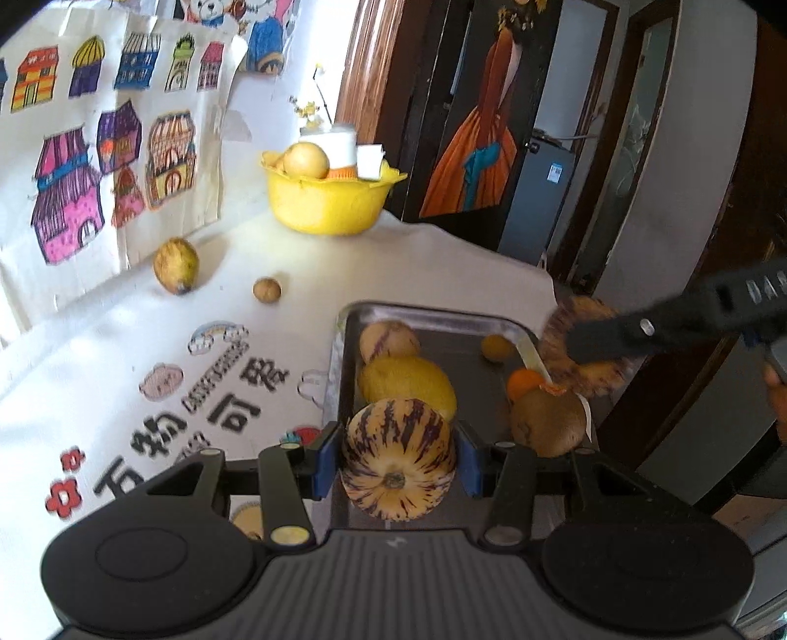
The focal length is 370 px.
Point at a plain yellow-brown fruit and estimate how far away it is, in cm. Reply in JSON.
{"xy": [496, 347], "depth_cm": 33.2}
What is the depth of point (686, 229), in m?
0.88
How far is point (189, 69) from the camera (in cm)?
25.7
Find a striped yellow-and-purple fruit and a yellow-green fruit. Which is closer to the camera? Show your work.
Striped yellow-and-purple fruit: pixel (400, 456), depth ≈ 11.6 cm
Yellow-green fruit: pixel (397, 378), depth ≈ 23.6 cm
Depths: 11.6 < 23.6
Closer to the camera: striped yellow-and-purple fruit
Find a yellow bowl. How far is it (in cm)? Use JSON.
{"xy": [332, 205], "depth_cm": 44.5}
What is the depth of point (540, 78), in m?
1.05
